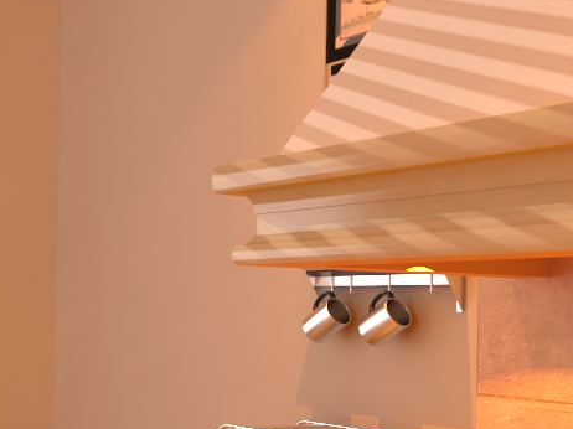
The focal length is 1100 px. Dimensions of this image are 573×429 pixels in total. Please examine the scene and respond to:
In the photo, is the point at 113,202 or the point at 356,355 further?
the point at 113,202

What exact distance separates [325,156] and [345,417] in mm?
1133

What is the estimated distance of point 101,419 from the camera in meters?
3.17

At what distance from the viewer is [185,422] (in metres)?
2.80

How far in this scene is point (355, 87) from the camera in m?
1.41

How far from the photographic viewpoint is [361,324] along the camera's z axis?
2.14 meters

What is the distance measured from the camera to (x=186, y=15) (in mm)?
2922

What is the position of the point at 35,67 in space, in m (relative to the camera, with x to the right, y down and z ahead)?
(-0.80, -0.46, 3.48)

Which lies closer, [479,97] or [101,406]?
[479,97]

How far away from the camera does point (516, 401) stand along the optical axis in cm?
175

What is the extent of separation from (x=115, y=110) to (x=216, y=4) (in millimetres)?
561

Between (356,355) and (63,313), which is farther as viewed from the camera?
(63,313)

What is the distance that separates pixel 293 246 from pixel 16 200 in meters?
2.23

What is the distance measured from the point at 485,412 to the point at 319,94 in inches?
35.8

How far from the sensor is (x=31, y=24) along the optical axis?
348 centimetres

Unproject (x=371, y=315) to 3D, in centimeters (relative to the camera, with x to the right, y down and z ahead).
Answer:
(16, 20, 213)

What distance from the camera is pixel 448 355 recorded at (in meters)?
2.08

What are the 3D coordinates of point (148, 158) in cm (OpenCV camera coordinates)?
(-38, -16, 304)

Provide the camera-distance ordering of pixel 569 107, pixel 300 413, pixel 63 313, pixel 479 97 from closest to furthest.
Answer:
pixel 569 107 < pixel 479 97 < pixel 300 413 < pixel 63 313

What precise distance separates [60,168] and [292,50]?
123 centimetres

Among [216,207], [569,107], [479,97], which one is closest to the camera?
[569,107]

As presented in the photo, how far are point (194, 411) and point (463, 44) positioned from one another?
1.70 metres

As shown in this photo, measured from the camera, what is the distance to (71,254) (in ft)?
11.1
